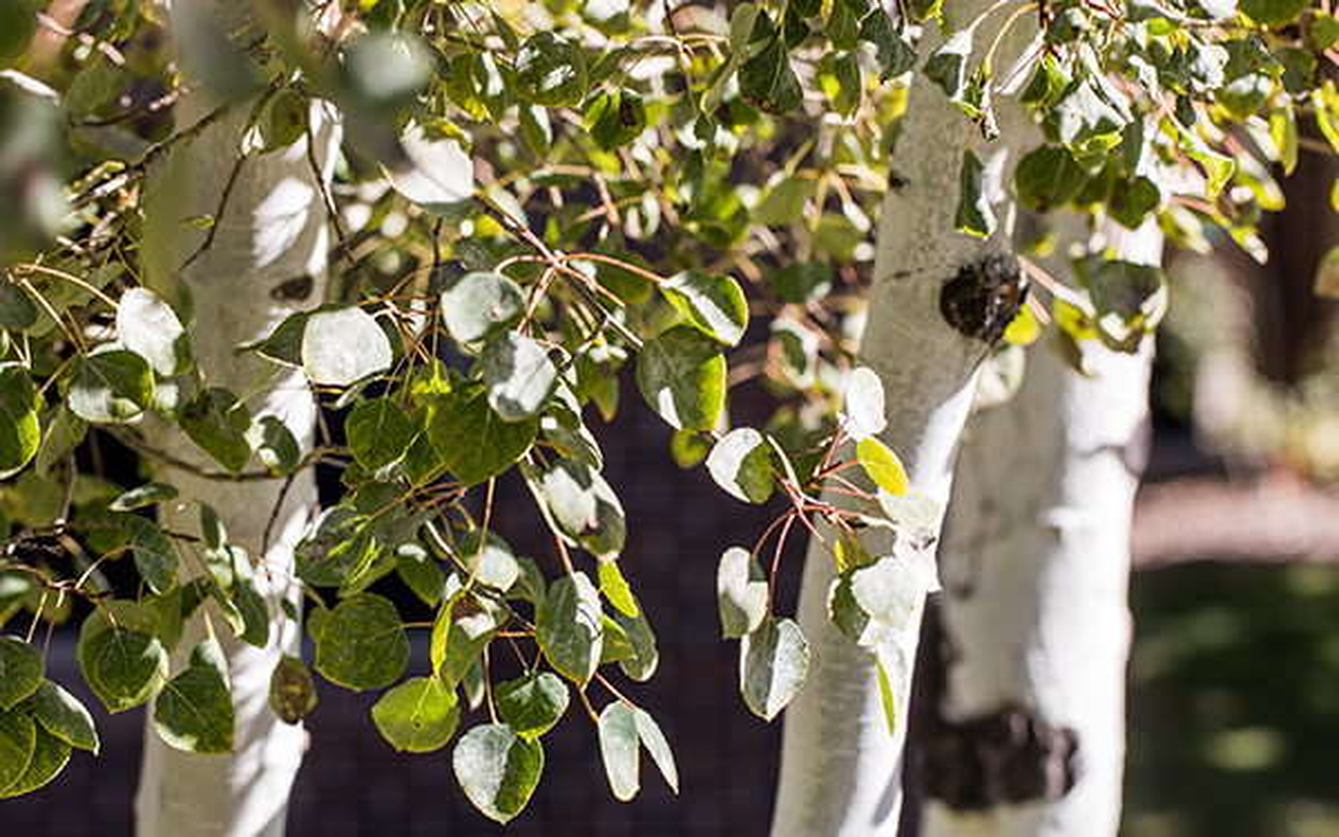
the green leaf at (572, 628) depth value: 24 inches
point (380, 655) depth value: 25 inches
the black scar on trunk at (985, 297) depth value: 31 inches
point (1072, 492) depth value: 41 inches
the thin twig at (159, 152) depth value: 28 inches
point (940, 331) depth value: 31 inches
